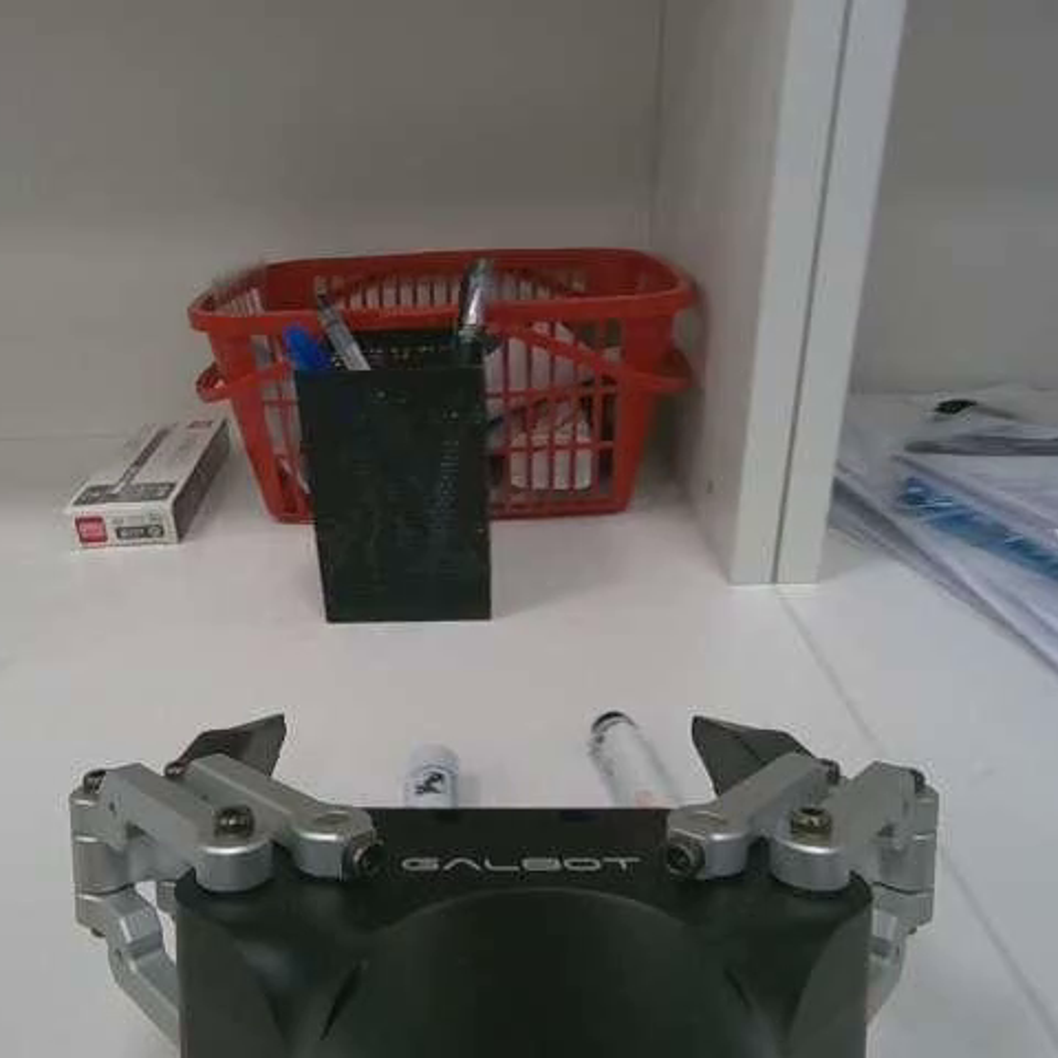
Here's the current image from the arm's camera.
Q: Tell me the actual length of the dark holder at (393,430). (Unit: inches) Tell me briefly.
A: Around 5.1 inches long.
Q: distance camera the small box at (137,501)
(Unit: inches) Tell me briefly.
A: Around 17.6 inches.
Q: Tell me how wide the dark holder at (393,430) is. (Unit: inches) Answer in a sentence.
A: I'd say 2.7 inches.
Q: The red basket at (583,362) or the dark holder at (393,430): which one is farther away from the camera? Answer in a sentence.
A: The red basket lies farther out.
